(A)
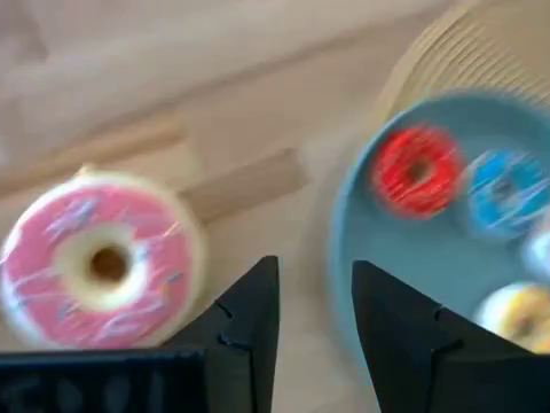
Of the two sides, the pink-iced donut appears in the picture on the left.
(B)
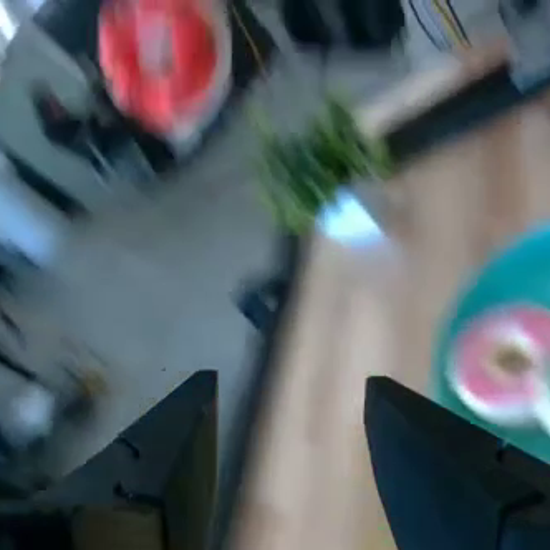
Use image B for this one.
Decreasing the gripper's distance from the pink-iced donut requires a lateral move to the right.
